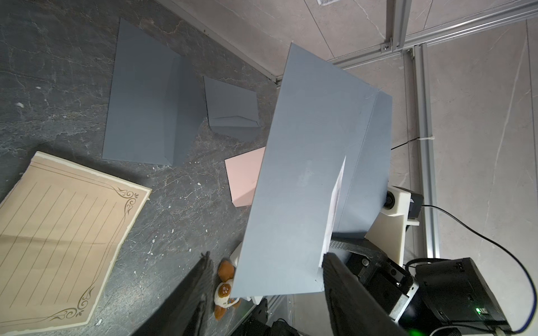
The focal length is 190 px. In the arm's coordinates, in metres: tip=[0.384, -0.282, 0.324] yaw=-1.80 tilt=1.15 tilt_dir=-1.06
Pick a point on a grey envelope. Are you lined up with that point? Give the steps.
Grey envelope: at (306, 174)
Where the gripper would land if lowered straight down: (70, 225)
Offset right in the picture ≈ 0.082 m
Offset up in the picture ≈ 0.054 m
Picture right, in the arm's axes = (cos(yaw), sin(yaw)) = (cos(-1.80), sin(-1.80)) = (-0.227, -0.974)
Picture up, in the arm's axes = (-sin(yaw), cos(yaw)) = (0.974, -0.227)
Move = offset right × picture right + offset up × picture up = 0.082 × (-0.227, -0.974) + 0.054 × (0.974, -0.227) = (0.034, -0.092) m
Goal = tip + move = (0.384, -0.282) + (0.034, -0.092) = (0.418, -0.374) m
Distance to move = √(0.034² + (-0.092)²) = 0.098 m
Lined up (within 0.02 m)? 0.098 ≥ 0.02, so no
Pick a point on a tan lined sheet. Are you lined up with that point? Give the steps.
Tan lined sheet: at (63, 227)
Where the gripper would land if lowered straight down: (70, 225)
Offset right in the picture ≈ -0.006 m
Offset up in the picture ≈ -0.002 m
Picture right, in the arm's axes = (cos(yaw), sin(yaw)) = (cos(-1.80), sin(-1.80)) = (-0.227, -0.974)
Picture up, in the arm's axes = (-sin(yaw), cos(yaw)) = (0.974, -0.227)
Move = offset right × picture right + offset up × picture up = -0.006 × (-0.227, -0.974) + (-0.002) × (0.974, -0.227) = (-0.001, 0.006) m
Goal = tip + move = (0.384, -0.282) + (-0.001, 0.006) = (0.383, -0.276) m
Distance to move = √((-0.001)² + 0.006²) = 0.006 m
Lined up (within 0.02 m)? 0.006 < 0.02, so yes
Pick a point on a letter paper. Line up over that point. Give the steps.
Letter paper: at (335, 200)
Where the gripper would land if lowered straight down: (70, 225)
Offset right in the picture ≈ 0.122 m
Offset up in the picture ≈ 0.030 m
Picture right, in the arm's axes = (cos(yaw), sin(yaw)) = (cos(-1.80), sin(-1.80)) = (-0.227, -0.974)
Picture up, in the arm's axes = (-sin(yaw), cos(yaw)) = (0.974, -0.227)
Move = offset right × picture right + offset up × picture up = 0.122 × (-0.227, -0.974) + 0.030 × (0.974, -0.227) = (0.002, -0.126) m
Goal = tip + move = (0.384, -0.282) + (0.002, -0.126) = (0.386, -0.408) m
Distance to move = √(0.002² + (-0.126)²) = 0.126 m
Lined up already (within 0.02 m)? 0.126 ≥ 0.02, so no
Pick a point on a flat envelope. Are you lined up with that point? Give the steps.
Flat envelope: at (146, 107)
Where the gripper would land if lowered straight down: (70, 225)
Offset right in the picture ≈ 0.069 m
Offset up in the picture ≈ 0.184 m
Picture right, in the arm's axes = (cos(yaw), sin(yaw)) = (cos(-1.80), sin(-1.80)) = (-0.227, -0.974)
Picture up, in the arm's axes = (-sin(yaw), cos(yaw)) = (0.974, -0.227)
Move = offset right × picture right + offset up × picture up = 0.069 × (-0.227, -0.974) + 0.184 × (0.974, -0.227) = (0.164, -0.109) m
Goal = tip + move = (0.384, -0.282) + (0.164, -0.109) = (0.548, -0.391) m
Distance to move = √(0.164² + (-0.109)²) = 0.197 m
Lined up (within 0.02 m)? 0.197 ≥ 0.02, so no
